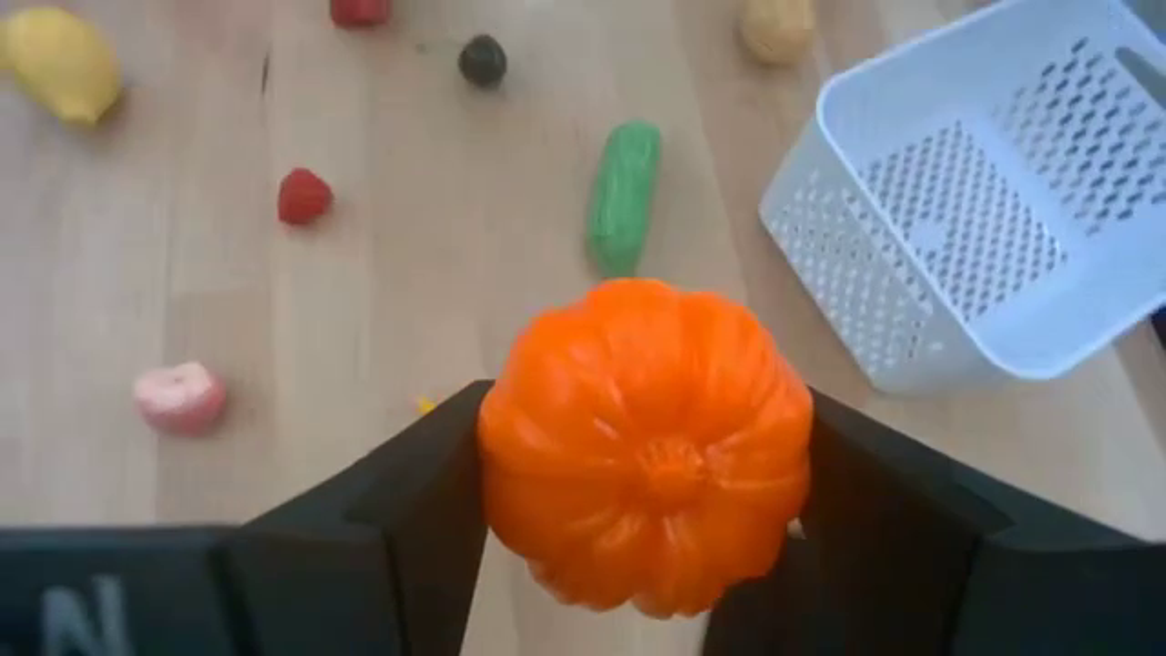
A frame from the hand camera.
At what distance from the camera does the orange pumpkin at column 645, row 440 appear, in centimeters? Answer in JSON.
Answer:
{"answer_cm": 8.5}
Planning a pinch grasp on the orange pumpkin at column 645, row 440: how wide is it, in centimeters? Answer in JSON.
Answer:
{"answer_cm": 5.1}
